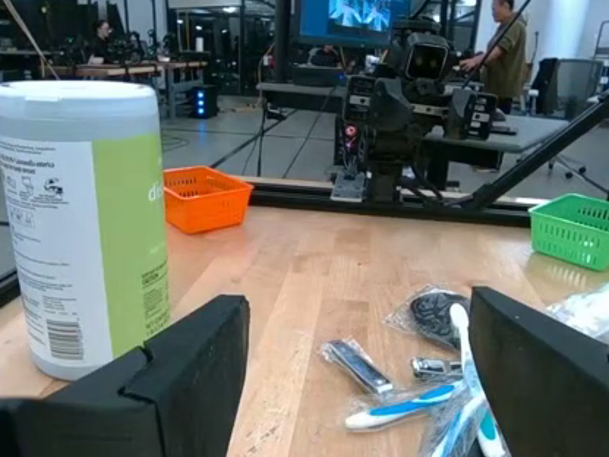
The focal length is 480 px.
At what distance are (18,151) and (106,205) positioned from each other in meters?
0.062

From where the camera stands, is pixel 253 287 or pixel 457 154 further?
pixel 457 154

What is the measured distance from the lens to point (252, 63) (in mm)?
4914

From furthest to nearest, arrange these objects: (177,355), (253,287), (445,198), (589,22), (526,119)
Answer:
(589,22) > (526,119) > (445,198) > (253,287) > (177,355)

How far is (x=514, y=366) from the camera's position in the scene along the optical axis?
0.085 metres

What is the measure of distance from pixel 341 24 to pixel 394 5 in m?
0.306

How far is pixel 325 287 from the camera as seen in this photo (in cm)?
52.2

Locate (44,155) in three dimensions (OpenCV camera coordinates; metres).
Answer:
(-0.164, -0.046, 0.300)

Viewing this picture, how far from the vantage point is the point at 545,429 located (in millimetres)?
76

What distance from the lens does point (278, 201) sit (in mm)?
777

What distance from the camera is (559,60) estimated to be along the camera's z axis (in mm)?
4311

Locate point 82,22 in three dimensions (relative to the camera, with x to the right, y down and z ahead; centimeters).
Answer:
(-201.6, -187.0, 428.6)

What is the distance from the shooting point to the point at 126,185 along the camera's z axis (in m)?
0.327

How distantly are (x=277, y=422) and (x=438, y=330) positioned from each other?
0.180 metres

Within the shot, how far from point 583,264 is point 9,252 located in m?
2.696

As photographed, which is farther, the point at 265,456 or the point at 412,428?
the point at 412,428

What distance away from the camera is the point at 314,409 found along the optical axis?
34.5cm

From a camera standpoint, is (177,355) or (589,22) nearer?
(177,355)

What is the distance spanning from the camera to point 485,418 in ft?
1.045

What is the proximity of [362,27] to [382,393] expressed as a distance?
4.242 ft

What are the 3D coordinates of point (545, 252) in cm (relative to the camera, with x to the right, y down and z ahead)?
(32.2, 3.2, 62.7)

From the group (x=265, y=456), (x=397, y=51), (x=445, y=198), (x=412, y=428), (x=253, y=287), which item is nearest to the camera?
(x=265, y=456)

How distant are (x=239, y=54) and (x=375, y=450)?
16.474 ft
